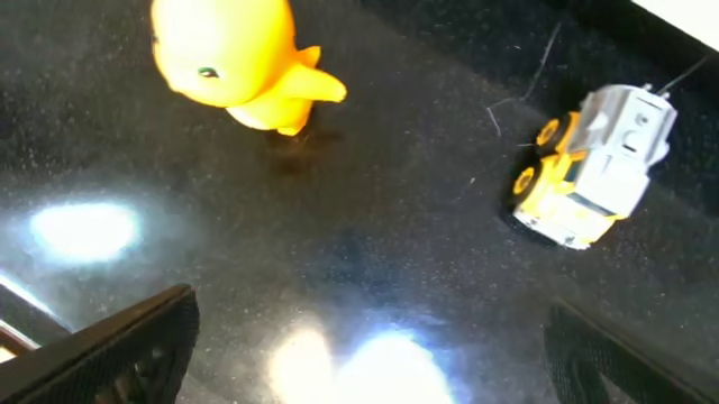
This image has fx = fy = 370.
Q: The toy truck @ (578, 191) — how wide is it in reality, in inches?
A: ~3.3 inches
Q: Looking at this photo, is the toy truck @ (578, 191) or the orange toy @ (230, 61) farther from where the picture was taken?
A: the toy truck
